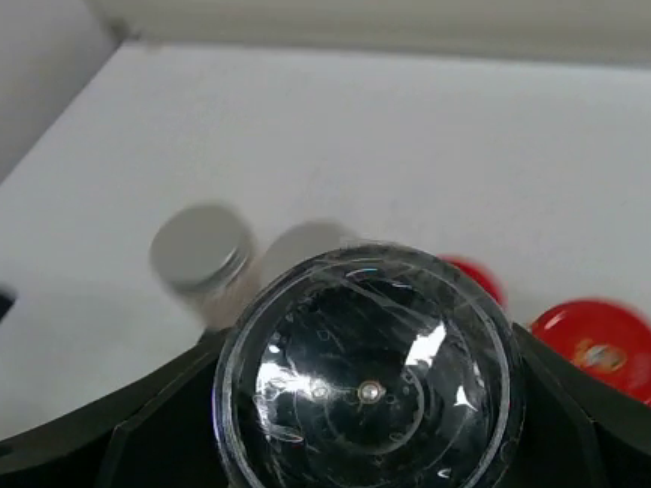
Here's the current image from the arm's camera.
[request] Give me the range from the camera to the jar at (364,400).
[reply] 108 mm from the camera.
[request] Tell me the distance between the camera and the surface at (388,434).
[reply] The camera is 105 mm from the surface at (388,434).
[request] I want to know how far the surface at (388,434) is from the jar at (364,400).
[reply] Approximately 8 mm.
